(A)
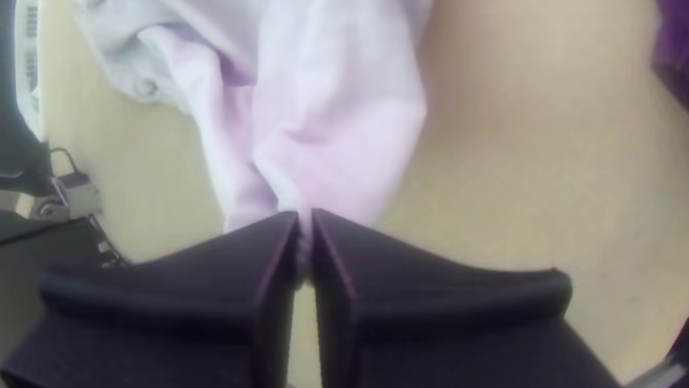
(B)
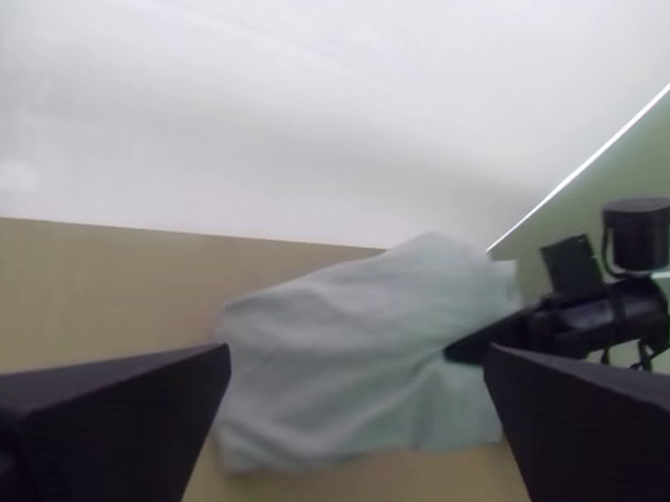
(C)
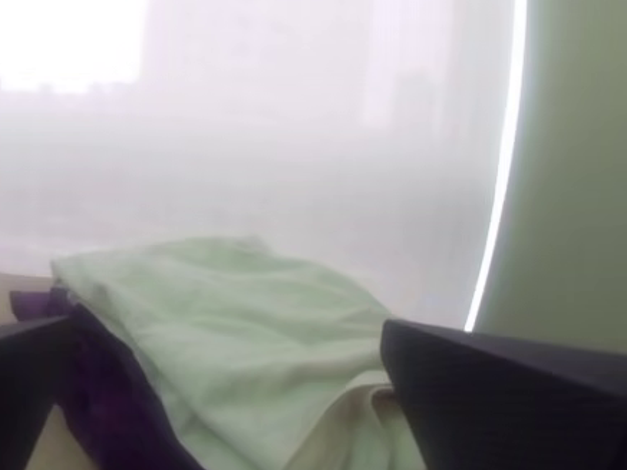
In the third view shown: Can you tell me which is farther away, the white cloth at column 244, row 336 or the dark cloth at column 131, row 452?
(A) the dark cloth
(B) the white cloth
(B) the white cloth
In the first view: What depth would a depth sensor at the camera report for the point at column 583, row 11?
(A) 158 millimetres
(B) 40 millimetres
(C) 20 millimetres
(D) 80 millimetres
(A) 158 millimetres
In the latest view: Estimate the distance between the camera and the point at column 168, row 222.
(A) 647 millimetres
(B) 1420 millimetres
(A) 647 millimetres
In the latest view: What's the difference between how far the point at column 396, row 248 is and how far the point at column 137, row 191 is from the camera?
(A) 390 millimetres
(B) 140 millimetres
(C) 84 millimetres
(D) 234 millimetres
(B) 140 millimetres
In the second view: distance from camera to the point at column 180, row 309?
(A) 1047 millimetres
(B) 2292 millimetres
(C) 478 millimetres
(C) 478 millimetres
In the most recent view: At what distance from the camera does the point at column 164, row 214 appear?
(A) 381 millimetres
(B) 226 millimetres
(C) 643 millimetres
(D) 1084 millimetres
(C) 643 millimetres
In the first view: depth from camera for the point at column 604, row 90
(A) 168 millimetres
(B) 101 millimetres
(A) 168 millimetres
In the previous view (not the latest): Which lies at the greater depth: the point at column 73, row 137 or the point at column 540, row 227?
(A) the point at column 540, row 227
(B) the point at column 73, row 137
(A) the point at column 540, row 227
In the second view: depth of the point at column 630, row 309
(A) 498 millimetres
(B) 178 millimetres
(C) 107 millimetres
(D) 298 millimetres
(D) 298 millimetres
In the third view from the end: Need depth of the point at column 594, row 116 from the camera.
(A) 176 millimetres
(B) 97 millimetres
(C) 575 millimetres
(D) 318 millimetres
(A) 176 millimetres
